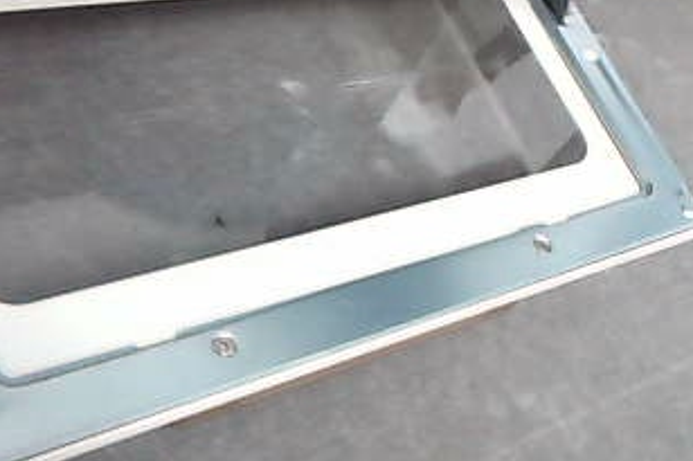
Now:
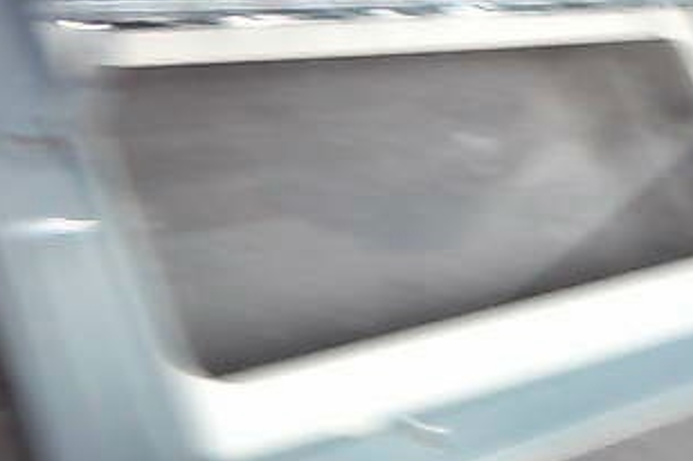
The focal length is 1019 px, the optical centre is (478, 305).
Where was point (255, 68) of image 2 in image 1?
[54, 18]
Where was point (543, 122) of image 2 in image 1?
[353, 60]
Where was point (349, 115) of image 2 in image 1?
[154, 59]
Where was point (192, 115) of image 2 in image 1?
out of view
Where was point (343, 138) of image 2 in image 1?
[148, 80]
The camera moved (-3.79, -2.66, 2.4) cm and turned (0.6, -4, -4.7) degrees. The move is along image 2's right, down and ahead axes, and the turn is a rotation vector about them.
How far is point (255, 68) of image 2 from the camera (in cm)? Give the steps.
Match in image 1: (54, 18)
Lens distortion: small
Corrected for the turn = (54, 18) rotated by (-0.6, 4, 4.7) degrees = (160, 7)
Disparity in x = 160 − 255 = -95 px
Pixels from centre = 160 − 478 = -318 px
Depth = (focal length × move right − pixels from centre × move ahead) / disparity = (1019 × (-3.79) − (-318) × 2.4) / (-95) = (-3862.01 − (-763.2)) / (-95) = -3098.81 / (-95) = 32.6 cm
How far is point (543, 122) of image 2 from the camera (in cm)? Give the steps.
Match in image 1: (353, 60)
Lens distortion: small
Corrected for the turn = (353, 60) rotated by (-0.6, 4, 4.7) degrees = (445, 66)
Disparity in x = 445 − 543 = -98 px
Pixels from centre = 445 − 478 = -33 px
Depth = (focal length × move right − pixels from centre × move ahead) / disparity = (1019 × (-3.79) − (-33) × 2.4) / (-98) = (-3862.01 − (-79.2)) / (-98) = -3782.81 / (-98) = 38.6 cm
